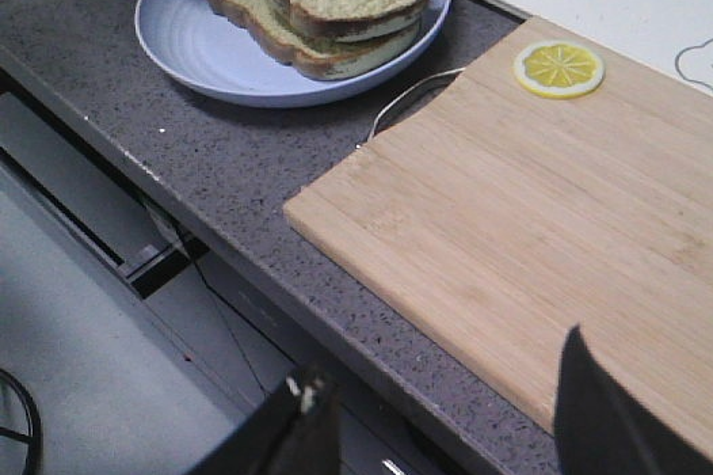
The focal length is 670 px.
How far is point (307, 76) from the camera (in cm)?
46.1
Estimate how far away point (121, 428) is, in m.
1.187
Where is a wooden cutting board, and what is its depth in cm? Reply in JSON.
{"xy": [640, 211], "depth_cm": 36.6}
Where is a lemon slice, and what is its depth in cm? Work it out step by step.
Pixel: (556, 68)
Edges: (513, 69), (603, 69)
Span in the image = 603 - 513 = 90 px
True span ~ 5.9 cm
Distance from the camera = focal length * true span / span in the image = 670 * 5.9 / 90 = 43.9 cm
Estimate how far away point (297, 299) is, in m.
0.358
